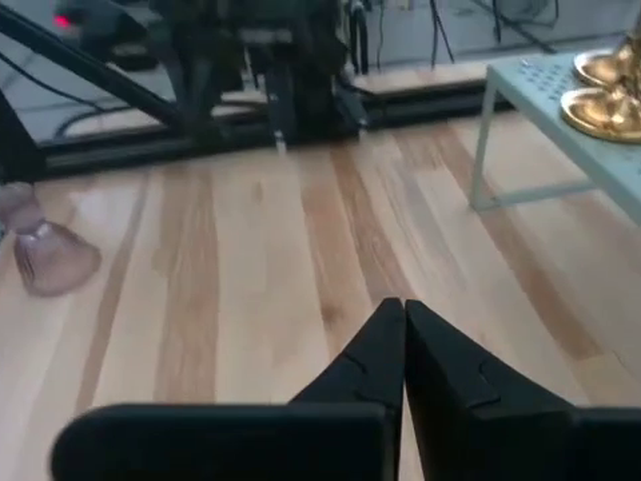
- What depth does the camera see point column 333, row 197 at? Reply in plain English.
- Looking through the camera, point column 333, row 197 is about 48.4 cm away.
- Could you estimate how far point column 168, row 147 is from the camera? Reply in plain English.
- Looking through the camera, point column 168, row 147 is about 56.5 cm away.
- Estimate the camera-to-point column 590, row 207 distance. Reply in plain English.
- The distance from the camera to point column 590, row 207 is 42.6 cm.
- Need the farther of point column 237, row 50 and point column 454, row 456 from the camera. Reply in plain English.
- In terms of distance to the camera, between point column 237, row 50 and point column 454, row 456 the larger belongs to point column 237, row 50.
